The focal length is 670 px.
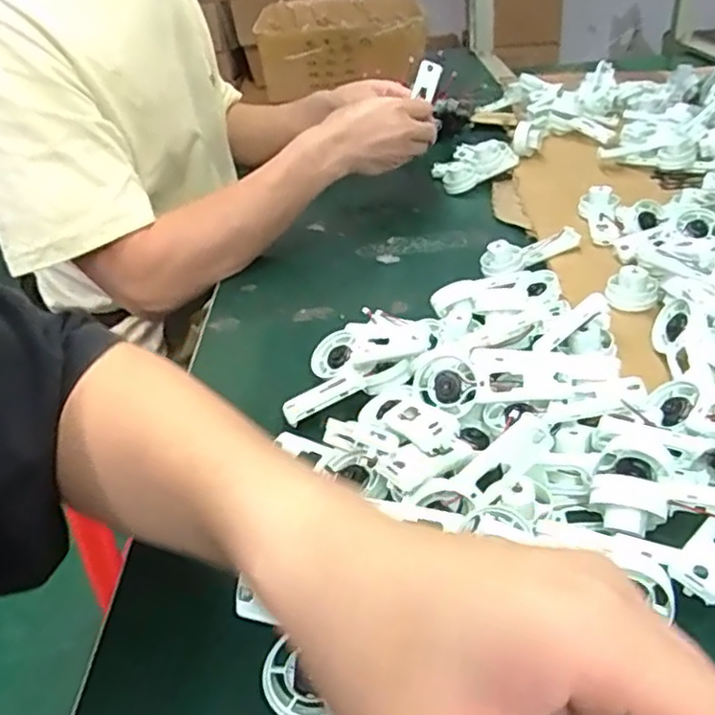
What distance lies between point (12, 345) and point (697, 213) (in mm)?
554

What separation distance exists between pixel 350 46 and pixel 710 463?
0.999 m

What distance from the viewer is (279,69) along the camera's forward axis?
123.5 cm

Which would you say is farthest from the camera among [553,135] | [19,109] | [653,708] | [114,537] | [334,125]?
[114,537]

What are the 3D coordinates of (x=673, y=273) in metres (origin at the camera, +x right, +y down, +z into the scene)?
(0.236, -0.063, 0.476)

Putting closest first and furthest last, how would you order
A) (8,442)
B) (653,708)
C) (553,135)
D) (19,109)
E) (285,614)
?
1. (653,708)
2. (285,614)
3. (8,442)
4. (19,109)
5. (553,135)

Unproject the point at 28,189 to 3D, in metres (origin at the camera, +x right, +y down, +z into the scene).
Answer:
(-0.270, -0.139, 0.585)

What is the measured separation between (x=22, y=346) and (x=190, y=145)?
501 millimetres

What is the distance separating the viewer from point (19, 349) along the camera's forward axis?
1.040ft

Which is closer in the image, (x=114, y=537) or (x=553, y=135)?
(x=553, y=135)

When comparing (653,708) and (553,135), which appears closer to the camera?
(653,708)

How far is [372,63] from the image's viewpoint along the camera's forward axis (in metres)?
1.129

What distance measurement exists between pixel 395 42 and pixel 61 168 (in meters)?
0.692

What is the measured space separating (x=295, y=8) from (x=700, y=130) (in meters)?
1.017

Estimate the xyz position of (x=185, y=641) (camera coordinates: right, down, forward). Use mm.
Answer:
(-82, 138, 331)

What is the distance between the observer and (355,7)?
4.698 feet

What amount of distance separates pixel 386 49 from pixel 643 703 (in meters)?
1.131

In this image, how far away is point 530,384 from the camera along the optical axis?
38.3 cm

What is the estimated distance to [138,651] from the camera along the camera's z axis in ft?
1.082

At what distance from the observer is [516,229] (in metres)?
0.692

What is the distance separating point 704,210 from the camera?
58.7 cm

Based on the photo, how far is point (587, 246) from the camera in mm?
616

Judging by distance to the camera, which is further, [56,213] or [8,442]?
[56,213]
